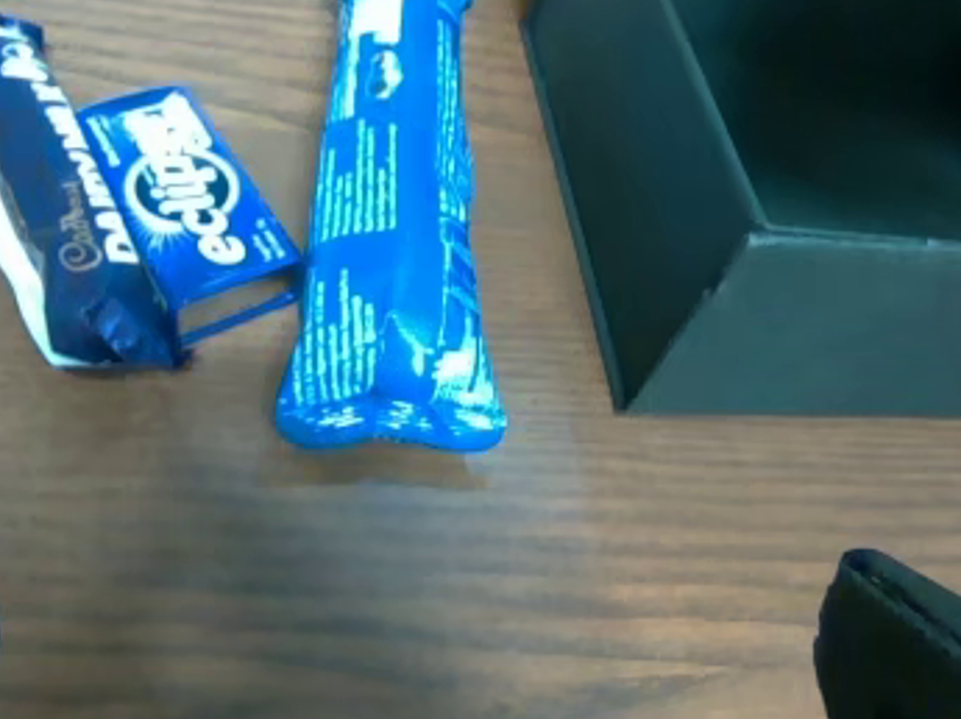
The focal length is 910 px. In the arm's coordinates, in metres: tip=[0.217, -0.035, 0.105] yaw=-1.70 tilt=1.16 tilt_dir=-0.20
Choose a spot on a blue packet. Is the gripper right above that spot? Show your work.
Blue packet: at (388, 369)
Where the gripper would land: below the picture
Gap right in the picture ≈ 0.014 m
Gap up in the picture ≈ 0.089 m
Picture right, in the arm's axes = (cos(yaw), sin(yaw)) = (cos(-1.70), sin(-1.70)) = (-0.129, -0.992)
Picture up, in the arm's axes = (-sin(yaw), cos(yaw)) = (0.992, -0.129)
Move = gap right × picture right + gap up × picture up = 0.014 × (-0.129, -0.992) + 0.089 × (0.992, -0.129) = (0.086, -0.025) m
New position = tip + move = (0.217, -0.035) + (0.086, -0.025) = (0.303, -0.060) m
Distance to move = √(0.086² + (-0.025)²) = 0.090 m
Lined up (within 0.02 m)? 0.090 ≥ 0.02, so no
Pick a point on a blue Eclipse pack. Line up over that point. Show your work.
Blue Eclipse pack: at (221, 260)
Where the gripper would land: below the picture
Gap right in the picture ≈ -0.031 m
Gap up in the picture ≈ 0.123 m
Picture right, in the arm's axes = (cos(yaw), sin(yaw)) = (cos(-1.70), sin(-1.70)) = (-0.129, -0.992)
Picture up, in the arm's axes = (-sin(yaw), cos(yaw)) = (0.992, -0.129)
Move = gap right × picture right + gap up × picture up = -0.031 × (-0.129, -0.992) + 0.123 × (0.992, -0.129) = (0.126, 0.015) m
New position = tip + move = (0.217, -0.035) + (0.126, 0.015) = (0.343, -0.020) m
Distance to move = √(0.126² + 0.015²) = 0.127 m
Lined up before the move (within 0.02 m)? 0.127 ≥ 0.02, so no
